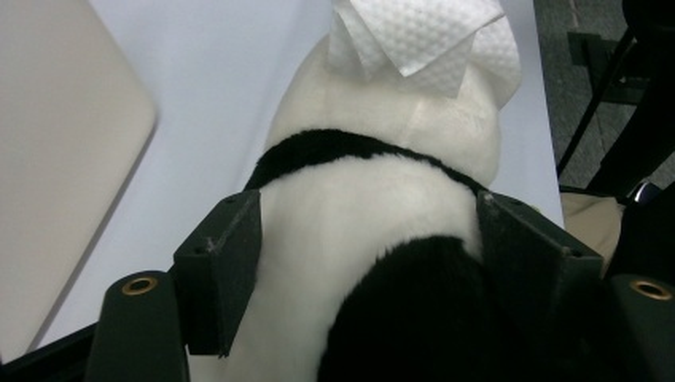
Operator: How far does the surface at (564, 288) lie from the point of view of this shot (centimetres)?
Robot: 6.7
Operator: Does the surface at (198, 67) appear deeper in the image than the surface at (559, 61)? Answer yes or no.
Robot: No.
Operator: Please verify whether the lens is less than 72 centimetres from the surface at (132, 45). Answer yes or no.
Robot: Yes.
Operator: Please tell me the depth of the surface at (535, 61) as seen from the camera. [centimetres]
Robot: 31.0
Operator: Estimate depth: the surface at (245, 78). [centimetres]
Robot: 31.1
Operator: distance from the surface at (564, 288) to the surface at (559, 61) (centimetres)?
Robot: 146.6
